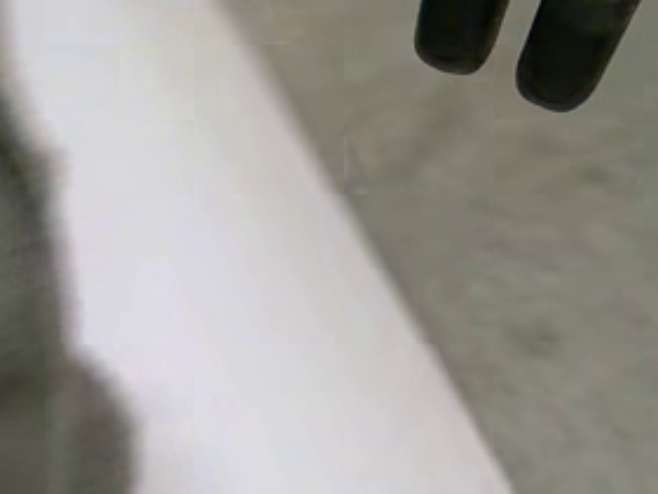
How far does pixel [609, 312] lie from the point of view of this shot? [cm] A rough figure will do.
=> Around 67 centimetres.
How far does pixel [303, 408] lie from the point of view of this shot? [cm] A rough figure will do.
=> Around 48 centimetres.
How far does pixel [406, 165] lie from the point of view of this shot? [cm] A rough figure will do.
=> Around 74 centimetres.
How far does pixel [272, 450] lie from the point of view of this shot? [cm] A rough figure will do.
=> Around 43 centimetres.
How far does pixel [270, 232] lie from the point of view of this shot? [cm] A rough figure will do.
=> Around 59 centimetres.
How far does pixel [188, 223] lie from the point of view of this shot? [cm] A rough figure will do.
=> Around 50 centimetres.
